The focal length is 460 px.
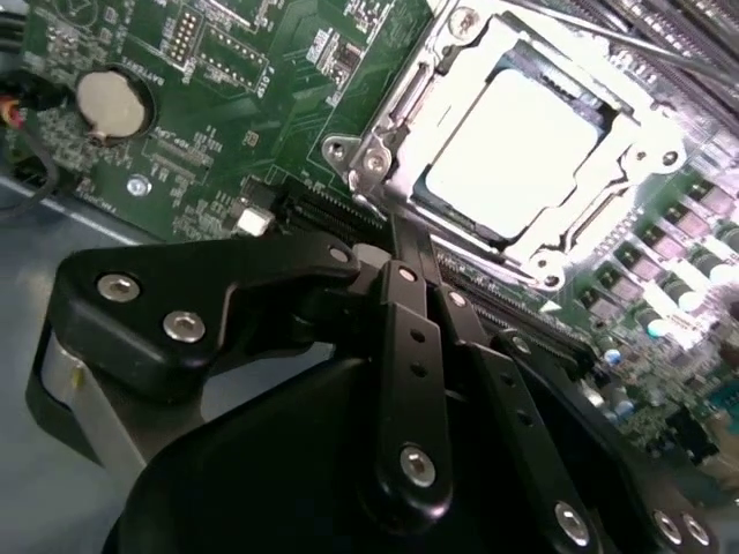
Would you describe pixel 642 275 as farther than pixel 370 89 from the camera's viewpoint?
Yes

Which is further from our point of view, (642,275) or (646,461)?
(642,275)

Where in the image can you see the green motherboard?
(232, 69)

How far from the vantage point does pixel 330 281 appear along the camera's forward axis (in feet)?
0.359

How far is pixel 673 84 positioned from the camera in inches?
5.41

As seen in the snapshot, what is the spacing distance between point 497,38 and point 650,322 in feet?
0.400

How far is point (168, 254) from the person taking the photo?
0.087m

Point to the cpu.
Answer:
(508, 139)

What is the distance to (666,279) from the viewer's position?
0.572ft

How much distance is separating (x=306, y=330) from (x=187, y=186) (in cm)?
8.0

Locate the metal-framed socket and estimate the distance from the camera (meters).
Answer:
(381, 151), 0.144 meters

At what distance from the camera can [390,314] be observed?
9.7 centimetres

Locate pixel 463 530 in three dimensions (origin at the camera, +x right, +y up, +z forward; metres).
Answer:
(0.014, -0.038, 0.067)

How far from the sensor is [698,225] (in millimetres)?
155

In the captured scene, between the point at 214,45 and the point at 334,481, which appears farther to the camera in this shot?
the point at 214,45

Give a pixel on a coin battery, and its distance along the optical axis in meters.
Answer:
(111, 103), 0.139 meters

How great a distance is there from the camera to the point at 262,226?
0.481 feet

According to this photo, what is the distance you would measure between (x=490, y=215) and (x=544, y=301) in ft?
0.165

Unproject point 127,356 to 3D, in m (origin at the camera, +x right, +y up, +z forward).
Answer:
(-0.037, -0.013, 0.069)

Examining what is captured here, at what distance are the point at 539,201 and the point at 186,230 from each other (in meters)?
0.125

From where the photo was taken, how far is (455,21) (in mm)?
126
